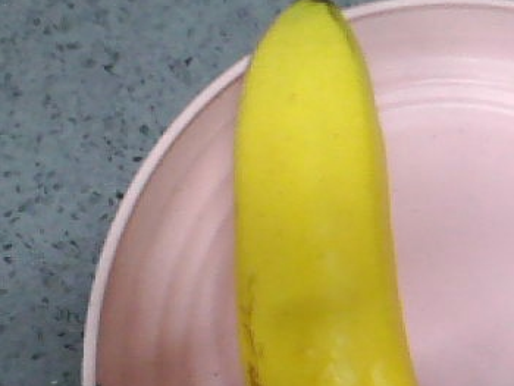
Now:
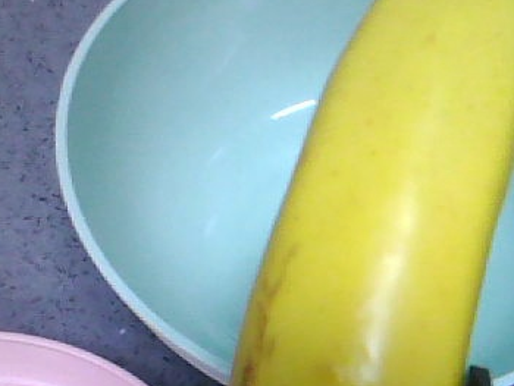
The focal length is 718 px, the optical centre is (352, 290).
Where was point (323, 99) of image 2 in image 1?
moved
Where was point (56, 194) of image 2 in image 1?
out of view
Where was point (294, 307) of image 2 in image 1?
moved
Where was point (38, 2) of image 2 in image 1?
out of view
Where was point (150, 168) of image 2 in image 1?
out of view
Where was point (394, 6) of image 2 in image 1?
moved
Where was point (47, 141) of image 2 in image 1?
out of view
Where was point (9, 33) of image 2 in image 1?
out of view
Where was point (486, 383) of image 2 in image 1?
on the gripper
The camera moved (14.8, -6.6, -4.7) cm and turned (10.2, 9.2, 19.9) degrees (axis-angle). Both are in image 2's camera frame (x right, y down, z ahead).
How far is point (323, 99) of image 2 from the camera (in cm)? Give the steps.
In image 1: it moved, so can't triangulate
Depth ≈ 12.8 cm
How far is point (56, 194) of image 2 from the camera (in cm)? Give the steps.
In image 1: out of view, so can't triangulate
Depth ≈ 31.9 cm
